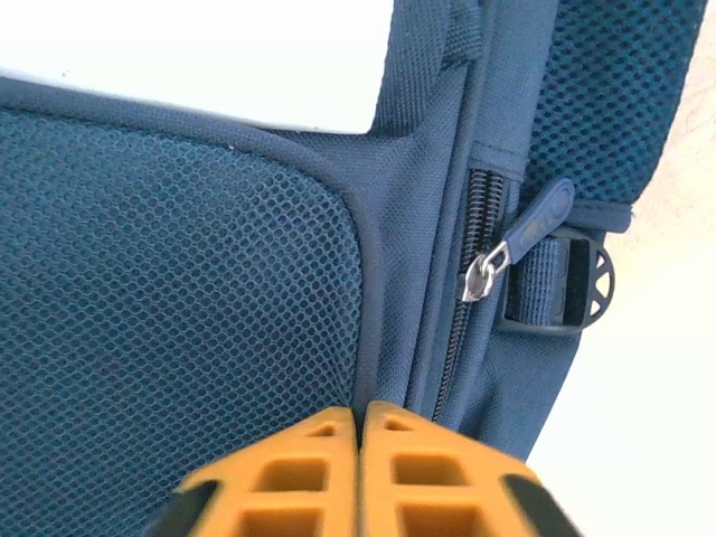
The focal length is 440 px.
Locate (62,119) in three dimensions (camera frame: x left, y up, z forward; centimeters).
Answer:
(5.9, 3.0, 8.8)

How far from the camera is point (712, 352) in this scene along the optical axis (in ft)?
0.588

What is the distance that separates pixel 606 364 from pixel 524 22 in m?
0.135

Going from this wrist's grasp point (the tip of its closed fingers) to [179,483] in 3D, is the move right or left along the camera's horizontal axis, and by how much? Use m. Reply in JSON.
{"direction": "left", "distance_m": 0.041}

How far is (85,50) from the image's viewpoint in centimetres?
8.4

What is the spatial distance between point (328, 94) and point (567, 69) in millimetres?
74

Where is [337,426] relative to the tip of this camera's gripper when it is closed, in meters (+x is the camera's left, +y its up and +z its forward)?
(0.004, 0.004, -0.013)

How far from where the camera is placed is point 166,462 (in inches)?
3.90

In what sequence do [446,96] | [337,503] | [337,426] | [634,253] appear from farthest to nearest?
1. [634,253]
2. [446,96]
3. [337,426]
4. [337,503]

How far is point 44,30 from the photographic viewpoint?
83mm

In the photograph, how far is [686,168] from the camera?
0.173 m

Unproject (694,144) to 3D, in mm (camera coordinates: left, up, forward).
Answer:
(-137, 48, 173)

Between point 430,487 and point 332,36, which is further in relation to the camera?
point 332,36

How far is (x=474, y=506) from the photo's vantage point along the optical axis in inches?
2.30

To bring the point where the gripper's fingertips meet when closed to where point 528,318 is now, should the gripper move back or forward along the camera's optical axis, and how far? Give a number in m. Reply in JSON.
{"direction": "forward", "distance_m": 0.031}

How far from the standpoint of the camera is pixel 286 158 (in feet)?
0.304

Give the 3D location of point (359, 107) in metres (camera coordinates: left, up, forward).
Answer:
(-0.001, 0.034, 0.095)

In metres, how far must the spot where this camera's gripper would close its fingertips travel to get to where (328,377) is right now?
0.012

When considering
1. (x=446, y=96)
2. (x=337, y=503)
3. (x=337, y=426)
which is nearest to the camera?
(x=337, y=503)

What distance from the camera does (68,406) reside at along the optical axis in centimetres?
9.4

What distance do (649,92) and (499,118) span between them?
0.048 m

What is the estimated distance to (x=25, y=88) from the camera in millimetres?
84

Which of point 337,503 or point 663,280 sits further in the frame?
point 663,280

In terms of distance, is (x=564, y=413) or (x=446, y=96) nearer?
(x=446, y=96)

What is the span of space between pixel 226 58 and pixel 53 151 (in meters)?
0.040

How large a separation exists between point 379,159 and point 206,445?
7.7 centimetres
